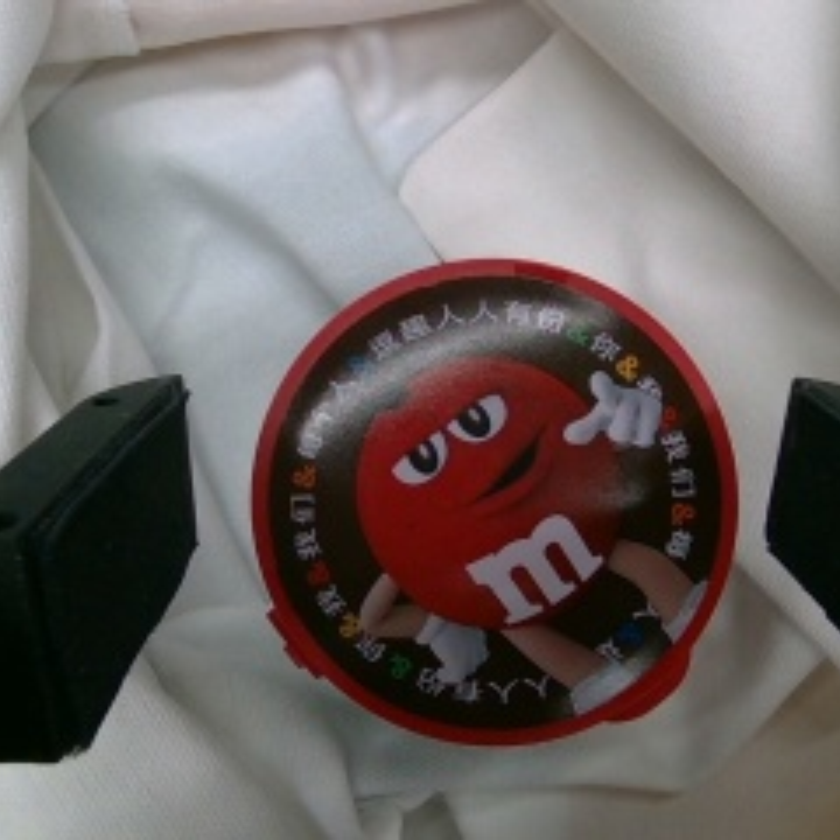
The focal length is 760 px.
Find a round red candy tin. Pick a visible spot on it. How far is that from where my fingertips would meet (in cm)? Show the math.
Where the fingertips would meet: at (502, 434), depth ≈ 11.2 cm
Round red candy tin: at (498, 481), depth ≈ 9.7 cm
Ahead = object depth − fingertip depth = 9.7 − 11.2 = -1.5 cm
Right of the fingertips ≈ -0.2 cm
Down from the fingertips ≈ 0.6 cm
Distance = √(ahead² + right² + down²) = √((-1.5)² + (-0.2)² + 0.6²) = 1.6 cm
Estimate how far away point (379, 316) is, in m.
0.10
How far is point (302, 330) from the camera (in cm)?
18.2
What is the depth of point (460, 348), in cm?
9.9
